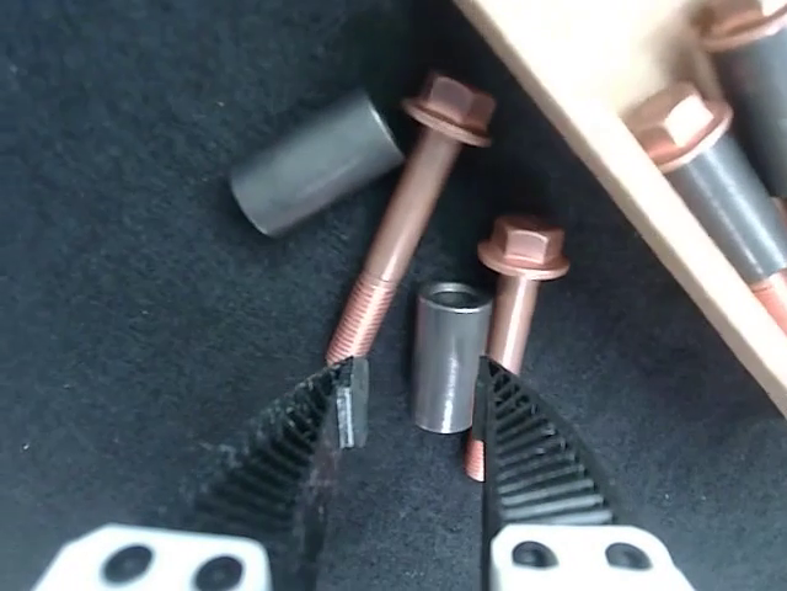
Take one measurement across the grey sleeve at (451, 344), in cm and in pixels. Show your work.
Physical size ~ 4.3 cm
Opposite edges: (444, 434), (456, 282)
Apparent size = sqrt((456 - 444)**2 + (434 - 282)**2) = 152 px
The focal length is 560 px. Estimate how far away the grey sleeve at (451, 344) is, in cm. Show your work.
Depth = focal length * physical size / apparent size = 560 * 4.3 / 152 = 15.8 cm
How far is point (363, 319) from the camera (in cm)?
14.9
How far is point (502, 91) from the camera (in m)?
0.135
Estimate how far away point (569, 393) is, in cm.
16.0
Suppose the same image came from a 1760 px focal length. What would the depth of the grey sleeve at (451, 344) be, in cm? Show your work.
Depth = focal length * physical size / apparent size = 1760 * 4.3 / 152 = 49.8 cm
